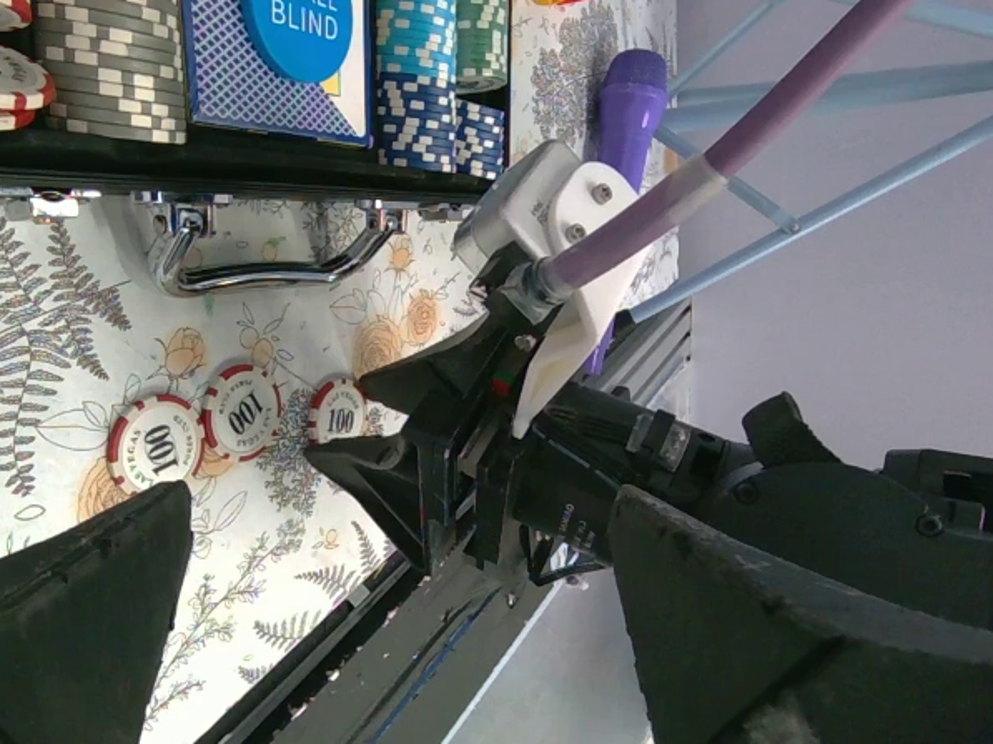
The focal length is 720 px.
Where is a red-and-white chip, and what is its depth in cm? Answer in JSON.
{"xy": [153, 441], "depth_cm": 26.0}
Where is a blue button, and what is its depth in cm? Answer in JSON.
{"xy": [320, 42], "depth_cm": 25.8}
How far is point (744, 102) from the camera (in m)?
0.544
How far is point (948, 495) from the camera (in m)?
0.215
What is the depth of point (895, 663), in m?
0.061
